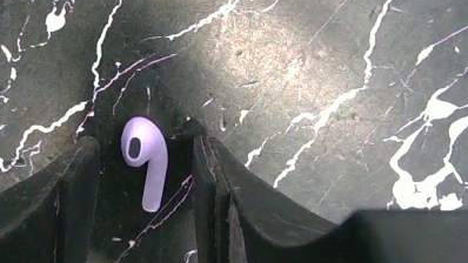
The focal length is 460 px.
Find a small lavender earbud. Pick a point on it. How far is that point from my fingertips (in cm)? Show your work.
Where the fingertips would meet: pixel (144, 144), depth ≈ 14.9 cm
Small lavender earbud: pixel (144, 146), depth ≈ 14.9 cm
Forward = object depth − fingertip depth = 14.9 − 14.9 = 0.0 cm
Right of the fingertips ≈ 0.0 cm
Down from the fingertips ≈ 0.0 cm
Straight-line distance = √(forward² + right² + down²) = √(0.0² + 0.0² + 0.0²) = 0.0 cm
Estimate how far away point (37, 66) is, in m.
0.152
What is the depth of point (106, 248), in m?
0.161
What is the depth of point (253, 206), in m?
0.087
